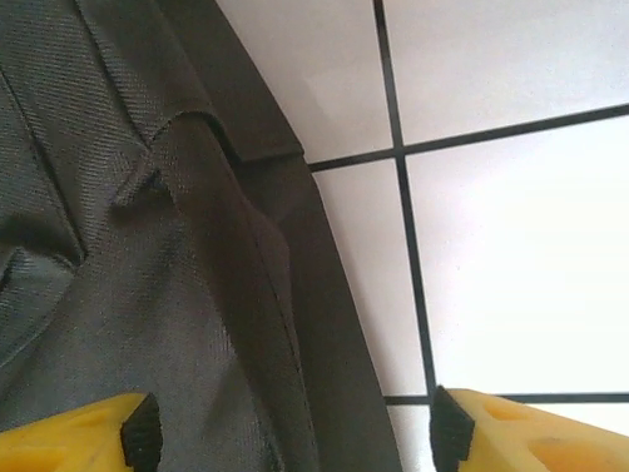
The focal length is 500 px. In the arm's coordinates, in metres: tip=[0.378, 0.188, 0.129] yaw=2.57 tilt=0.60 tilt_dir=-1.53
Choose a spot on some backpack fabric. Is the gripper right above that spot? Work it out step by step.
Backpack fabric: at (107, 229)
Going straight down, the gripper lands at: (398, 323)
Gap right in the picture ≈ -0.098 m
Gap up in the picture ≈ 0.040 m
Picture right, in the arm's axes = (cos(yaw), sin(yaw)) = (cos(2.57), sin(2.57)) = (-0.841, 0.541)
Picture up, in the arm's axes = (-sin(yaw), cos(yaw)) = (-0.541, -0.841)
Move = gap right · picture right + gap up · picture up = -0.098 · (-0.841, 0.541) + 0.040 · (-0.541, -0.841) = (0.061, -0.087) m
Target = tip + move = (0.378, 0.188) + (0.061, -0.087) = (0.439, 0.101) m
Length of the move = √(0.061² + (-0.087)²) = 0.106 m
Lined up (within 0.02 m)? 0.106 ≥ 0.02, so no
